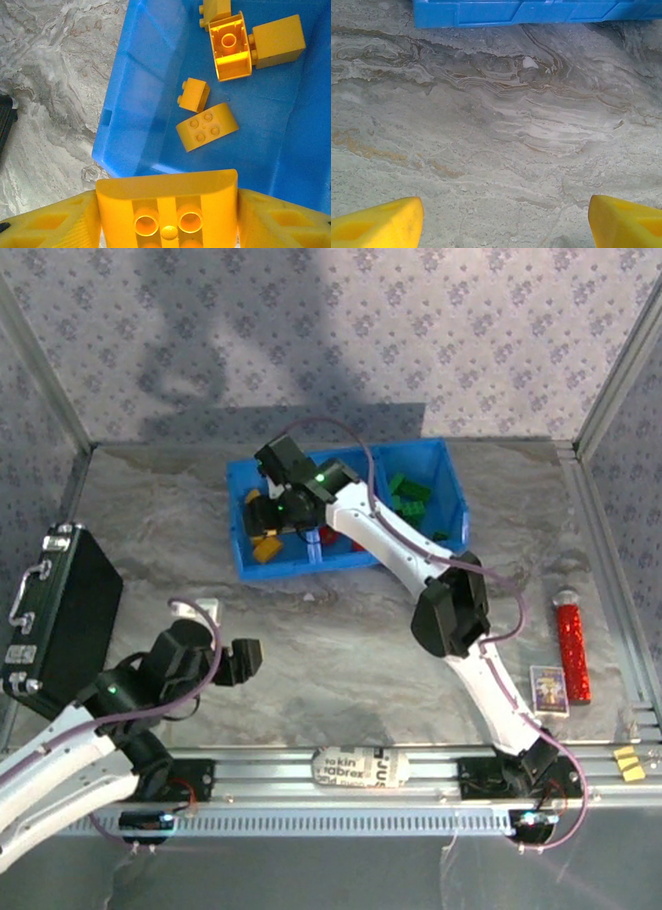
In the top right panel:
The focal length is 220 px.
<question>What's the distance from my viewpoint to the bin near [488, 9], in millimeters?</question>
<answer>It's about 230 mm away.</answer>
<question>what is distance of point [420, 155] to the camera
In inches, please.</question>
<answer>I'd estimate 8.1 in.</answer>
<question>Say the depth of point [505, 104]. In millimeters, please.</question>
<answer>Estimated at 251 mm.</answer>
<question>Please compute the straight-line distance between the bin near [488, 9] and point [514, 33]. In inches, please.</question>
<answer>Around 2.7 in, point to point.</answer>
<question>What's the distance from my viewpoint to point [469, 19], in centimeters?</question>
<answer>Estimated at 23.4 cm.</answer>
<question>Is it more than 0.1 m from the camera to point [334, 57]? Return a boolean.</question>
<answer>true</answer>
